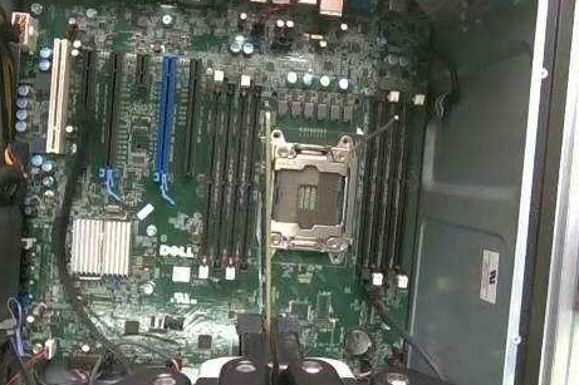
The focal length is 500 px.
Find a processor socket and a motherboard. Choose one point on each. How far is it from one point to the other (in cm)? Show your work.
Processor socket: at (315, 176), depth: about 39.3 cm
Motherboard: at (212, 100), depth: about 38.7 cm
Difference in the image plane: about 10.0 cm
Depth difference = 39.3 - 38.7 = 0.6 cm
Distance = sqrt(difference in the image plane^2 + depth difference^2) = sqrt(10.0^2 + 0.6^2) = 10.0 cm
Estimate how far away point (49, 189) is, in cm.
38.4
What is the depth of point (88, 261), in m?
0.382
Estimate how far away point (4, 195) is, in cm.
35.0
